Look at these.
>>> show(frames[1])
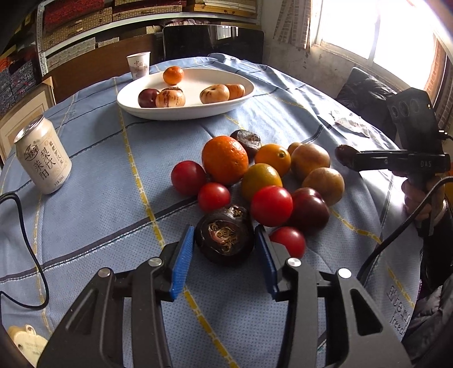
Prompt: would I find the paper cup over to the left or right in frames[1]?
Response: Left

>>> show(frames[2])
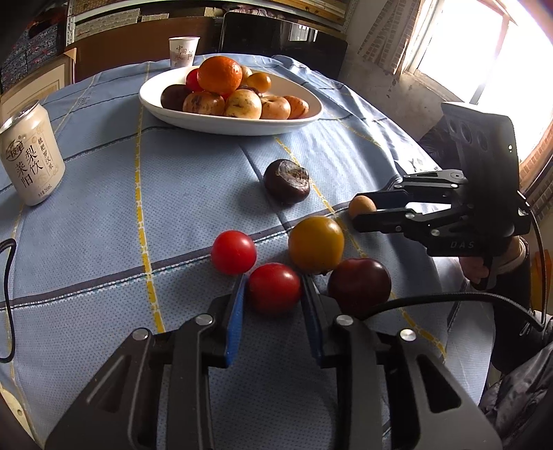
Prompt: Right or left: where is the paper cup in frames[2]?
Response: Left

